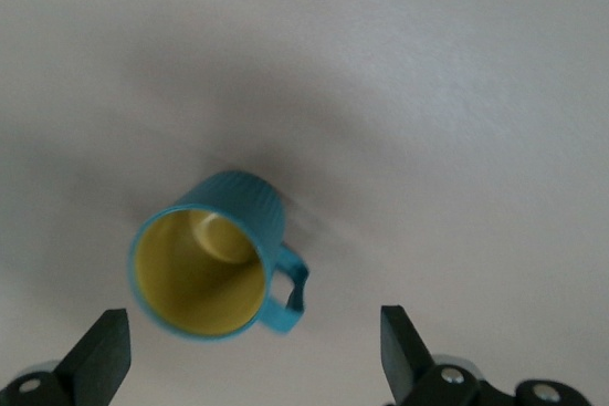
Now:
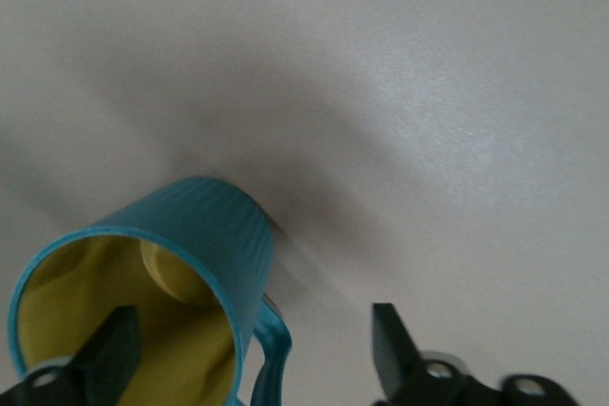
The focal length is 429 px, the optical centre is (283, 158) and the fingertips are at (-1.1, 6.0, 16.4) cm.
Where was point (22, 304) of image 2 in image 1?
[135, 263]
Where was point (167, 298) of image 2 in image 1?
[212, 258]
